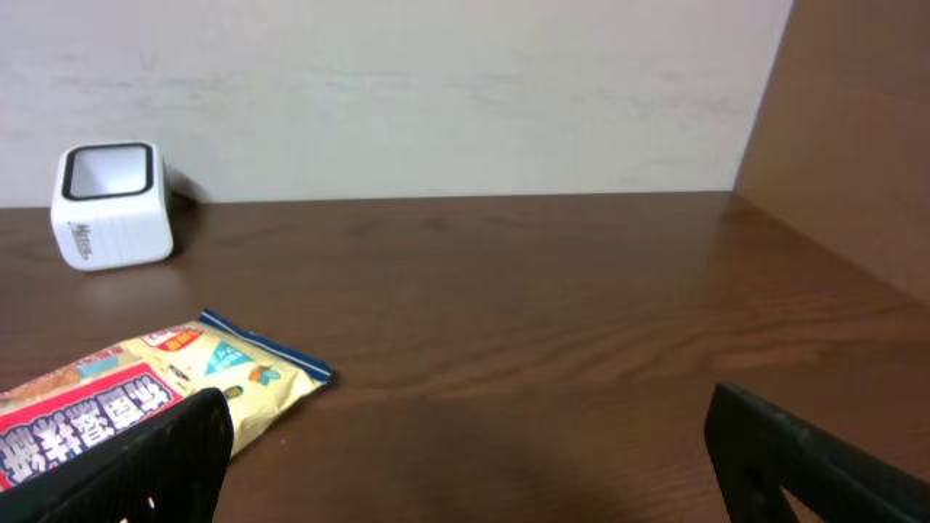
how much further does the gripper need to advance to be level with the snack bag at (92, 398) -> Something like 0.129 m.
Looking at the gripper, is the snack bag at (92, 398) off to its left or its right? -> It's left for the snack bag at (92, 398).
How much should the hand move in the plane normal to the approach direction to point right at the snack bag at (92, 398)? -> Move the gripper 0.204 m left and 0.106 m down.
